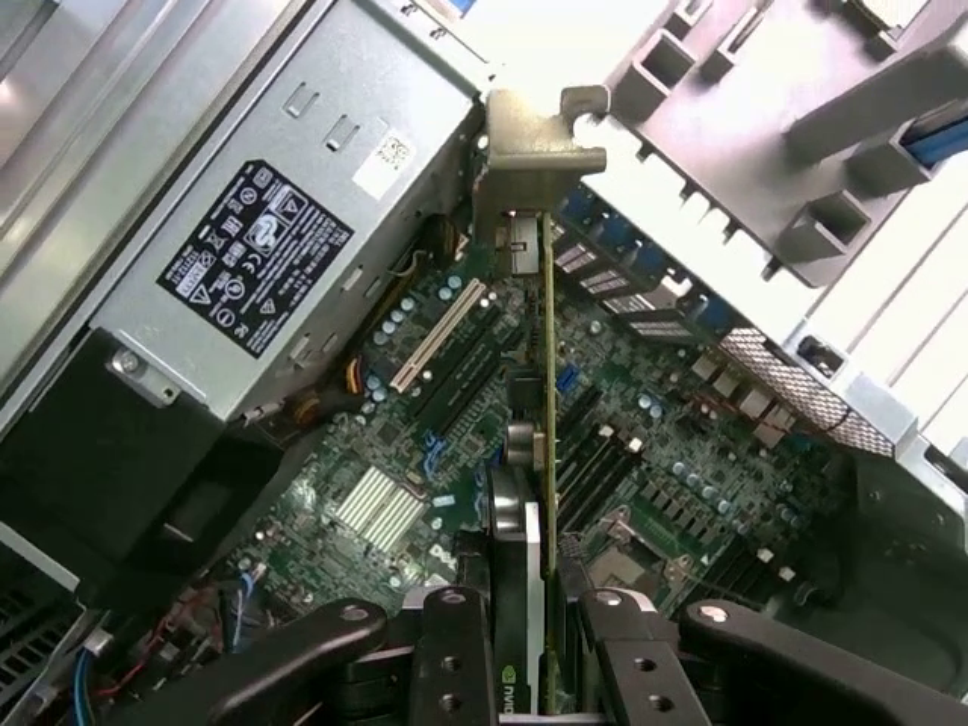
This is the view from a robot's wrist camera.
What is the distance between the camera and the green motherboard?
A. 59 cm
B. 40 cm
B
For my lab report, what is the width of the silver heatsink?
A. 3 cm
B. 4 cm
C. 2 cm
B
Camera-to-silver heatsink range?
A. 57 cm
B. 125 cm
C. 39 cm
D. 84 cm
C
